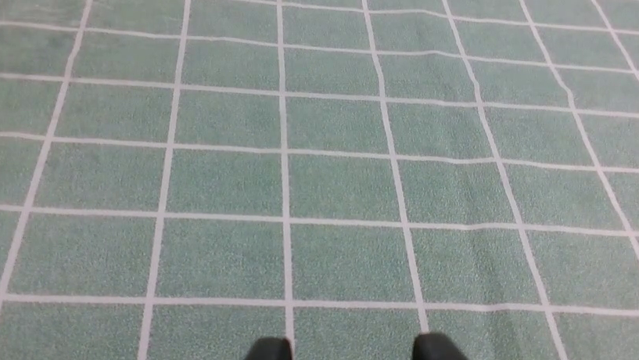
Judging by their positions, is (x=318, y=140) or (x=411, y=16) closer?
(x=318, y=140)

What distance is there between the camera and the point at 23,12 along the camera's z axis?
0.35 m

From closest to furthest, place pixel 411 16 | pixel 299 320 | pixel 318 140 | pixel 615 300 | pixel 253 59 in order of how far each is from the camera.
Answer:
pixel 299 320, pixel 615 300, pixel 318 140, pixel 253 59, pixel 411 16

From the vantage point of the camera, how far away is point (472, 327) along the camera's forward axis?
0.822 ft

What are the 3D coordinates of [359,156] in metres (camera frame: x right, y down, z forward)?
(0.017, -0.010, 0.308)

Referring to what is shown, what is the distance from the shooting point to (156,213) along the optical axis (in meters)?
0.27

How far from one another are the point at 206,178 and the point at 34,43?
4.65 inches

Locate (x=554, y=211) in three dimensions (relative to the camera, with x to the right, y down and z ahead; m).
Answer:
(0.098, 0.013, 0.298)

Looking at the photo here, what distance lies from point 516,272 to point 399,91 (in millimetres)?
113

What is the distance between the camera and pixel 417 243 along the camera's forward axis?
0.905 ft

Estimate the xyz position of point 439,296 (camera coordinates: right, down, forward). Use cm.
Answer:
(4.4, 4.3, 25.9)

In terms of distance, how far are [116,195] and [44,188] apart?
2.7 cm

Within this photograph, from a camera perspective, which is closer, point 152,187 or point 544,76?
point 152,187

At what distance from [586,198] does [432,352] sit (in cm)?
22.4

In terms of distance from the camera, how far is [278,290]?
0.25 metres

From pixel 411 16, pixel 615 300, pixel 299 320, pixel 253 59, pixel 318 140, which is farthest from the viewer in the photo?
pixel 411 16

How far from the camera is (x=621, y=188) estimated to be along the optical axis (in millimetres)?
313

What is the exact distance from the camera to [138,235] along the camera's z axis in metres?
0.26

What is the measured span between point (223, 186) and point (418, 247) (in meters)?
0.08

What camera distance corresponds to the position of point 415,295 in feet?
0.85

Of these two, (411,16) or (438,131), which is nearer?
(438,131)

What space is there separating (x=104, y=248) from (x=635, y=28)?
325mm

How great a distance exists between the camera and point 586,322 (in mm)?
258
